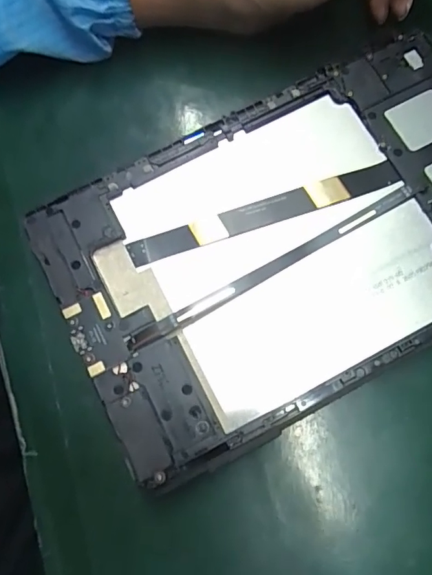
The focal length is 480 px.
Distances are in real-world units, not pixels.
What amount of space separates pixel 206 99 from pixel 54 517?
248 millimetres

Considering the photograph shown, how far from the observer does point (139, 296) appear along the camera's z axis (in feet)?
0.791

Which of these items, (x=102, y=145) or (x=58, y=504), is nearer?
(x=58, y=504)

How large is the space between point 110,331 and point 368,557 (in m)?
0.162

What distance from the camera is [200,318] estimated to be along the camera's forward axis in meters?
0.235

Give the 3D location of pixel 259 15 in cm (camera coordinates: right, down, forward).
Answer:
(2.5, -15.2, 27.1)

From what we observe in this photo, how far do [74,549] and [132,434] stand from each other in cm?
6.6

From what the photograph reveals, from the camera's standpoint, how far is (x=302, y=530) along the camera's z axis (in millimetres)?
229

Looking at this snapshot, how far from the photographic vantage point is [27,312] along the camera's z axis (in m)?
0.265

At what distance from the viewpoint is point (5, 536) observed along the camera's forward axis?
1.199ft

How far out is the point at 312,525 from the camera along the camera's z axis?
0.752 ft

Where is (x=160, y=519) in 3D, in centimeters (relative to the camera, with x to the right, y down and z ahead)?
(-2.6, 11.2, 23.3)

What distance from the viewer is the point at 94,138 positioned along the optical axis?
0.299 metres

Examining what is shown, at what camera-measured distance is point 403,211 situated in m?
0.241

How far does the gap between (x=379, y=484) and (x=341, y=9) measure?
0.285 metres

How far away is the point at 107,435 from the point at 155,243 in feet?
0.327

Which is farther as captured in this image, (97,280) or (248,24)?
(248,24)

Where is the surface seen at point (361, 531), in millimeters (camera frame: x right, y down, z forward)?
(70, 117, 228)

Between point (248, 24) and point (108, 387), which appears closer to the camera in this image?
point (108, 387)

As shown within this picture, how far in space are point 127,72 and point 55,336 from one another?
0.166 metres

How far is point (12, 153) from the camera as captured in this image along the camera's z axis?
29.5 centimetres
